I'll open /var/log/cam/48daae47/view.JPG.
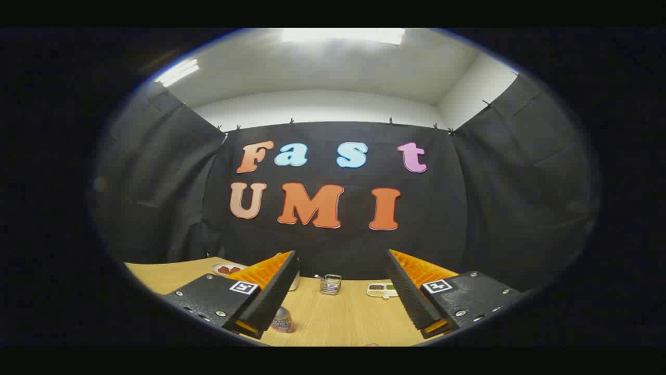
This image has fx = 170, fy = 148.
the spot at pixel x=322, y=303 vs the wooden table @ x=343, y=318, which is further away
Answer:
The spot at pixel x=322, y=303
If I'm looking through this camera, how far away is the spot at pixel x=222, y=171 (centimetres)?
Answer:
103.9 cm
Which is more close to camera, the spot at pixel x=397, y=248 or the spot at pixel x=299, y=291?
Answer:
The spot at pixel x=299, y=291
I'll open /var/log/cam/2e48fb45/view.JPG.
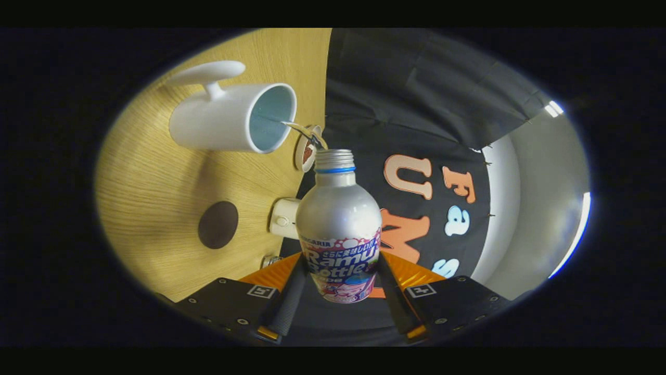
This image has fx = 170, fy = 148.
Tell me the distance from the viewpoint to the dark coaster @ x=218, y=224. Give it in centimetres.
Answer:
22.1 cm
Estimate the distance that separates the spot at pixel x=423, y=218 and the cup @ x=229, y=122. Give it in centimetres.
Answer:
85.1 cm
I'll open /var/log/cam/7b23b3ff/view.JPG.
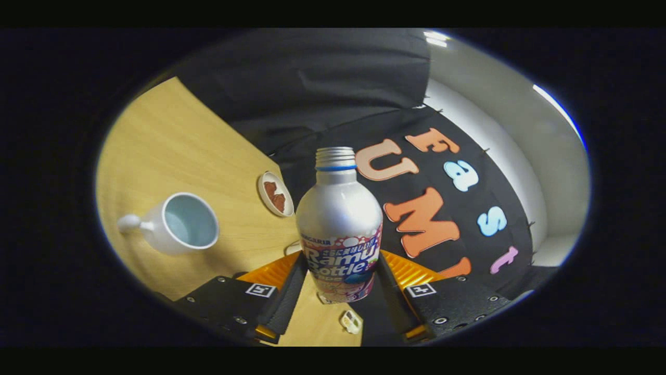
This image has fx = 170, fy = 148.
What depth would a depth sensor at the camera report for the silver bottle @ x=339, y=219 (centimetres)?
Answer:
10.1 cm
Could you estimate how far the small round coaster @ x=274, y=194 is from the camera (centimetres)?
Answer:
57.4 cm
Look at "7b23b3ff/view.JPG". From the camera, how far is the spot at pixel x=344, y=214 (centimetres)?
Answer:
10.2 cm
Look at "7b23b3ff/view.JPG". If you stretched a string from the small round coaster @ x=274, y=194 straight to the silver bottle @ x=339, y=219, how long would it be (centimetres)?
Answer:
52.3 cm
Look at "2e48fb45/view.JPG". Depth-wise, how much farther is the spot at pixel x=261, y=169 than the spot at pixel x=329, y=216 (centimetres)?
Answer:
22.4 cm
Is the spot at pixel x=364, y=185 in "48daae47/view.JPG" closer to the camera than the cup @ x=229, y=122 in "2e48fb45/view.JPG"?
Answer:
No
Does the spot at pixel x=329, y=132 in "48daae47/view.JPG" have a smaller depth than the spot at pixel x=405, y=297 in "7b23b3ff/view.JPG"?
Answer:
No
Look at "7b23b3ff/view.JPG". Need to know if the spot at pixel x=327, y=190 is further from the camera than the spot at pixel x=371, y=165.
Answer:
No
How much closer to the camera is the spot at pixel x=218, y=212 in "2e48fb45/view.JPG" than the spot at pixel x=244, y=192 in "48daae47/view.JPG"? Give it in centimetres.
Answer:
78.5 cm
